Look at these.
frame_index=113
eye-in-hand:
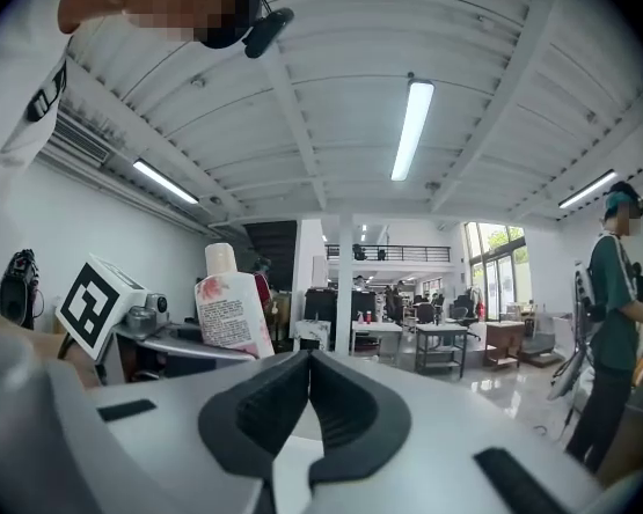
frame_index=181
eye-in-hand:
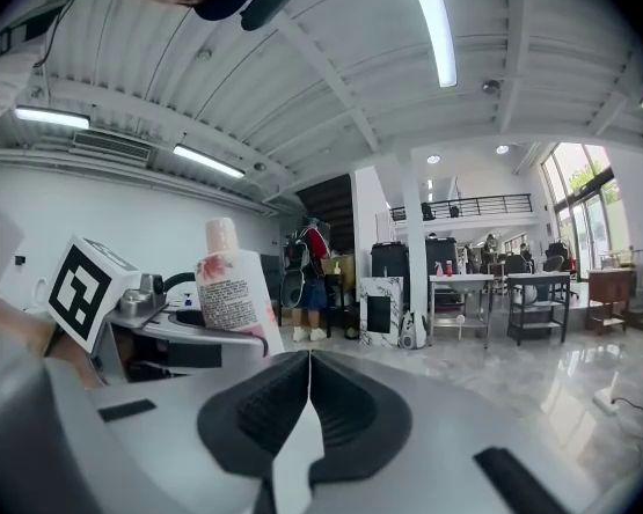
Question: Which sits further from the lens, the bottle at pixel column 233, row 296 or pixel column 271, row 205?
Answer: Pixel column 271, row 205.

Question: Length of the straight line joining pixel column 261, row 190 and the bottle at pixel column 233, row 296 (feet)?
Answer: About 14.7 ft.

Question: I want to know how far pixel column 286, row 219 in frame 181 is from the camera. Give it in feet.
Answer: About 17.1 ft.

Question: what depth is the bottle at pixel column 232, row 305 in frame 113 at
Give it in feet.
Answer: About 0.5 ft.

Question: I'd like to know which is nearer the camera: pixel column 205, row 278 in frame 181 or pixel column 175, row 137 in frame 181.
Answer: Pixel column 205, row 278 in frame 181.

